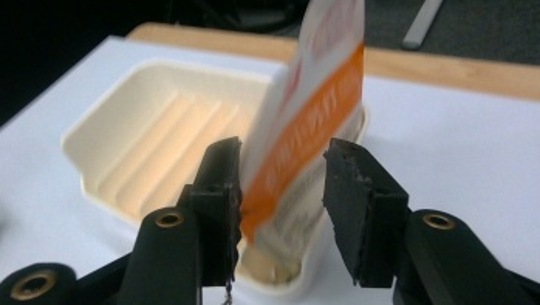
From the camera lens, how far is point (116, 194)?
0.881ft

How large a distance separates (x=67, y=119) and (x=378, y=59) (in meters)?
0.429

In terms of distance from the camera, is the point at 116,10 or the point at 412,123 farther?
the point at 116,10

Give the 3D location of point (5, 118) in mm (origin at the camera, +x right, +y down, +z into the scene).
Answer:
(-856, -110, 1032)

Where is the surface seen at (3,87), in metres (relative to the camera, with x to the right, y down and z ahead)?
(-0.843, -0.206, 1.009)

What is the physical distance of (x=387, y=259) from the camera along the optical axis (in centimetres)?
7.7

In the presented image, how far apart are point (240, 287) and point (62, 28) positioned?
48.91 inches

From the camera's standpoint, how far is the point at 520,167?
28.8cm

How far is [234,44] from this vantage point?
1.688 ft

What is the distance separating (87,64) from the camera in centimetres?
54.1

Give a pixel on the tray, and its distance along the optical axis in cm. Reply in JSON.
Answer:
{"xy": [147, 129], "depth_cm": 30.8}

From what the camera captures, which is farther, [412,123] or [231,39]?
[231,39]

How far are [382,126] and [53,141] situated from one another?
408 mm

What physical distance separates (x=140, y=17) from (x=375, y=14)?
1.059m

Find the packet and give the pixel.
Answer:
(310, 112)

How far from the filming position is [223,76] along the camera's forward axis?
0.290 m

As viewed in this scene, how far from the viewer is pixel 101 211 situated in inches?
13.26

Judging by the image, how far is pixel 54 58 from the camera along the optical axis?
1132mm
